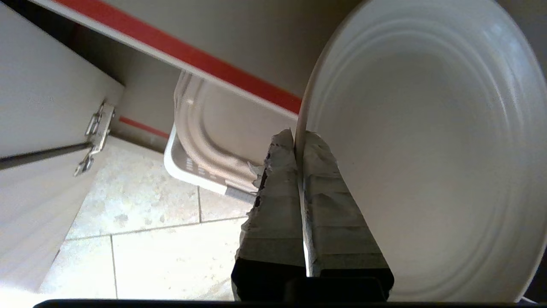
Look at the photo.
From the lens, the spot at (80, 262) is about 55 centimetres away.
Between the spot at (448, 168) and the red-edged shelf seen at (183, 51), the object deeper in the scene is the spot at (448, 168).
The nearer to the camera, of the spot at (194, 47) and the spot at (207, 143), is the spot at (194, 47).
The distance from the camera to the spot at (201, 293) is 64 centimetres.
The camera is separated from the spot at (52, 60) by 21 centimetres.
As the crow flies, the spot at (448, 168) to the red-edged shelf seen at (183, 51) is 19 centimetres.
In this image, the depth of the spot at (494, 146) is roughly 20 centimetres.
